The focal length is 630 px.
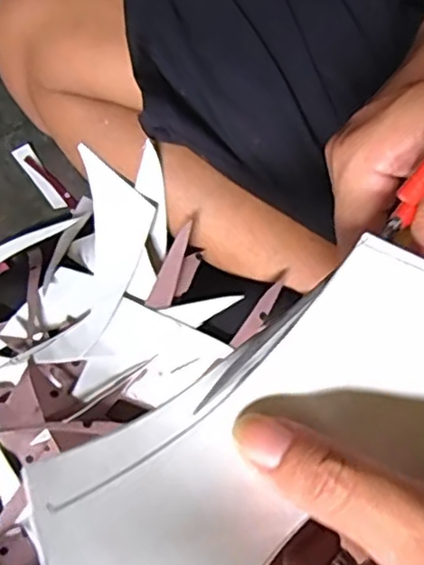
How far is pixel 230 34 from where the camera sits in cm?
40.1

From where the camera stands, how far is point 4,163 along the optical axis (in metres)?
0.549

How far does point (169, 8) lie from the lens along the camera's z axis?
1.330 feet

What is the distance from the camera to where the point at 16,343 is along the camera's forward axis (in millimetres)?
417

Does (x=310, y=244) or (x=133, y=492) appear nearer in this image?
(x=133, y=492)

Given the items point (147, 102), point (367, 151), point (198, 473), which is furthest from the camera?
point (147, 102)

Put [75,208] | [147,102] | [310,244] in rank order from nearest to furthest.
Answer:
1. [147,102]
2. [310,244]
3. [75,208]

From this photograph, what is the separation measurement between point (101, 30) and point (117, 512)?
32.6 centimetres

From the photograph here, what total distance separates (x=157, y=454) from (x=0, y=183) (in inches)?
15.49

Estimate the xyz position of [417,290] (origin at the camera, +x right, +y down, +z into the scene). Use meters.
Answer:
(0.075, 0.002, 0.232)

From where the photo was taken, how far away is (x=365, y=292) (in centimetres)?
23.3

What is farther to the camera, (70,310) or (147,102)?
(70,310)

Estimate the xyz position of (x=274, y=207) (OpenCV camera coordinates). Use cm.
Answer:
(4.3, -5.3, 43.0)

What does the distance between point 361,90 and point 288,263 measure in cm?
13.4

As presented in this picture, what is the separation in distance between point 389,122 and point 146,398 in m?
0.229

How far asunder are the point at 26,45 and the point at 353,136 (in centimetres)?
28.5

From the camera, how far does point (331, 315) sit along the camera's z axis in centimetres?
23.3

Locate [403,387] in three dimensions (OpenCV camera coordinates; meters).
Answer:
(0.067, 0.035, 0.227)

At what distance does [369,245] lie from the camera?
0.771ft

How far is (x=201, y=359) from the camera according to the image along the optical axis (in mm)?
411

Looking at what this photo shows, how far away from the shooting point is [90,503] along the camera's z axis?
200 mm

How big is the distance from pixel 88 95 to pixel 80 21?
0.170 ft

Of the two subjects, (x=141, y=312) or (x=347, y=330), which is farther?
(x=141, y=312)
